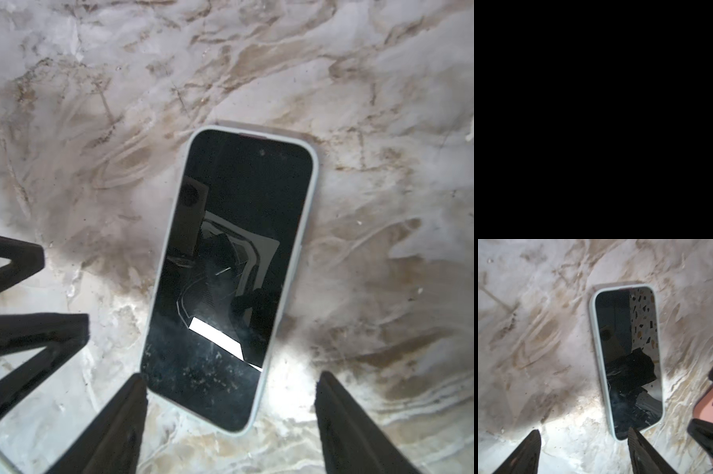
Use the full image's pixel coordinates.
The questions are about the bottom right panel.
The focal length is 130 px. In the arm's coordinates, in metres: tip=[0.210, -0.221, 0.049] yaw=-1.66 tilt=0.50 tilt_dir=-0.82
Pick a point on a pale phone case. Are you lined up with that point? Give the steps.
Pale phone case: at (599, 361)
Spot straight below the gripper: (569, 413)
Gap right in the image ≈ 0.031 m
Gap up in the image ≈ 0.048 m
Image right, in the arm's axes = (cos(yaw), sin(yaw)) = (cos(-1.66), sin(-1.66)) = (-0.089, -0.996)
Image up, in the arm's axes = (-sin(yaw), cos(yaw)) = (0.996, -0.089)
Move = gap right × image right + gap up × image up = 0.031 × (-0.089, -0.996) + 0.048 × (0.996, -0.089) = (0.045, -0.035) m
New position = tip + move = (0.210, -0.221) + (0.045, -0.035) = (0.255, -0.256) m
Length of the move = √(0.045² + (-0.035)²) = 0.057 m
Lined up (within 0.02 m)? 0.057 ≥ 0.02, so no
